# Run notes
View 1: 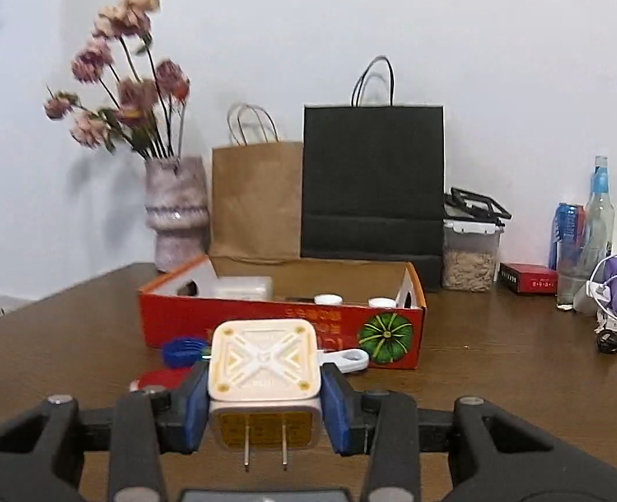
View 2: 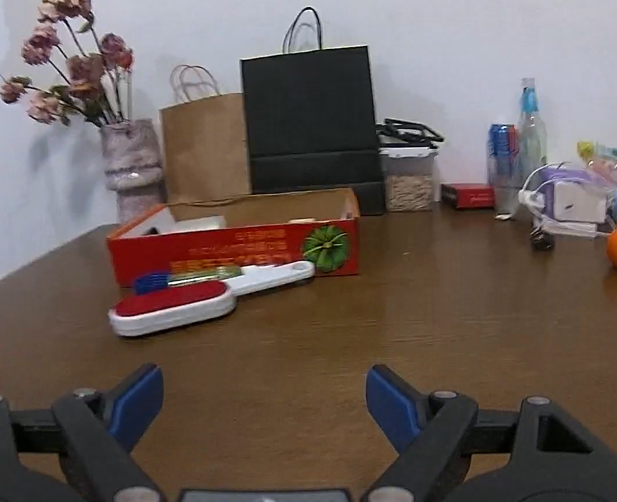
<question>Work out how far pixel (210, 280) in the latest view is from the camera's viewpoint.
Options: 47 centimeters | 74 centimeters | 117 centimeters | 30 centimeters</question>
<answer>47 centimeters</answer>
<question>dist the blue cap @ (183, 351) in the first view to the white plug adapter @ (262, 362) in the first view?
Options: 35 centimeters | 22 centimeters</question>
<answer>35 centimeters</answer>
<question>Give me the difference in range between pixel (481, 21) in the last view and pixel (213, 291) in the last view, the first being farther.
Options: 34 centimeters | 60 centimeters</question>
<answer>34 centimeters</answer>
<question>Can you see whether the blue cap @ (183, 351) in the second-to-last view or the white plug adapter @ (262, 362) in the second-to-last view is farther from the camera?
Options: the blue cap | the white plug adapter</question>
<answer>the blue cap</answer>
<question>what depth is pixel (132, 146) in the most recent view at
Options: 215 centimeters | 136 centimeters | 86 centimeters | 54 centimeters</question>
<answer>86 centimeters</answer>
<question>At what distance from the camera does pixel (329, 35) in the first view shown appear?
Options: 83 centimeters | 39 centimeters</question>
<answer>83 centimeters</answer>
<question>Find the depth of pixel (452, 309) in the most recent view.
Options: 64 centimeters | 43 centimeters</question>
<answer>43 centimeters</answer>
